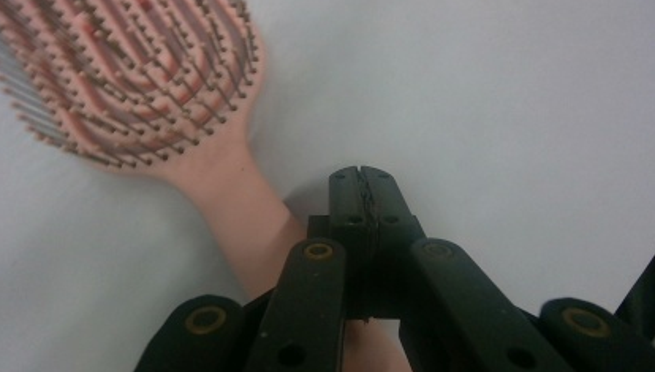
Out of the spot at (68, 197) and the spot at (579, 16), the one further from the camera is the spot at (579, 16).
The image puts the spot at (242, 276) at a depth of 0.09 m.
Weighing the spot at (378, 242) against the spot at (100, 230) for camera distance, the nearer is the spot at (378, 242).
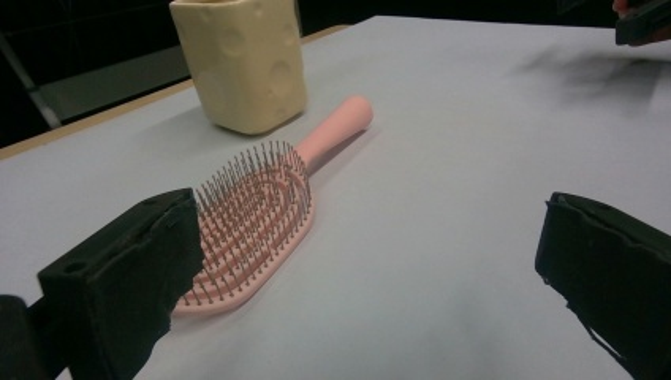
Out of the spot at (390, 173) and the spot at (49, 30), the one further from the camera is the spot at (49, 30).
The image puts the spot at (353, 53) at a depth of 0.51 m.
Weighing the spot at (83, 190) against the spot at (591, 176) for camera distance, the nearer is the spot at (591, 176).
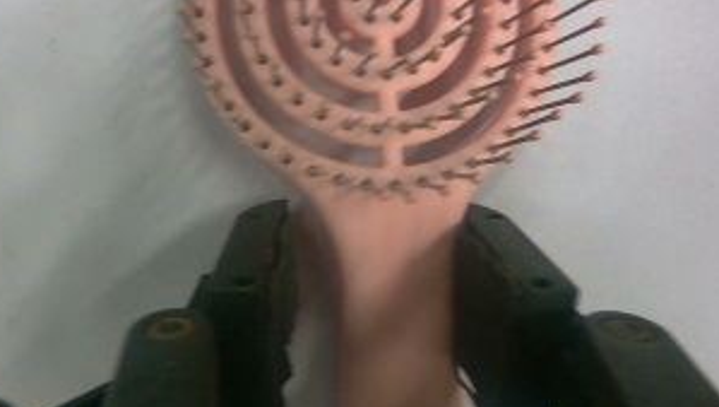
Out of the spot at (448, 278) and the spot at (674, 256), the one further from the camera is the spot at (674, 256).
The image puts the spot at (44, 59) at a depth of 0.10 m.
Weighing the spot at (232, 148) against the spot at (241, 78) for camera distance, the nearer is the spot at (241, 78).
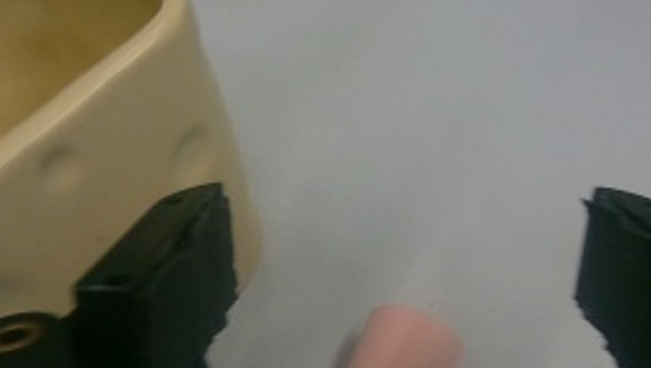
Out of the spot at (226, 146) and the spot at (619, 246), the one further from the camera is the spot at (226, 146).
The image puts the spot at (18, 284) at a depth of 0.11 m.
Weighing the spot at (224, 31) against the spot at (111, 341) for camera distance, the nearer is the spot at (111, 341).
